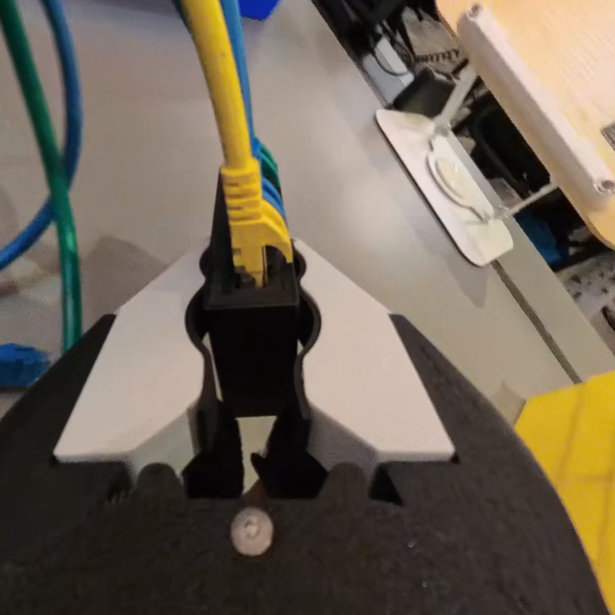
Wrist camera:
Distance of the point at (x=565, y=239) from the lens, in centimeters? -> Approximately 222.1 cm.
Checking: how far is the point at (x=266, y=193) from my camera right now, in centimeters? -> The depth is 9.4 cm.
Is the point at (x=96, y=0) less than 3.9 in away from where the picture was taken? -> No
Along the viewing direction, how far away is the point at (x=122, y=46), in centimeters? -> 23.3 cm, roughly.
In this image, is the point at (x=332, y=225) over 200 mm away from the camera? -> Yes
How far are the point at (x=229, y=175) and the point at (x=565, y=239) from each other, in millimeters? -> Around 2597 mm.
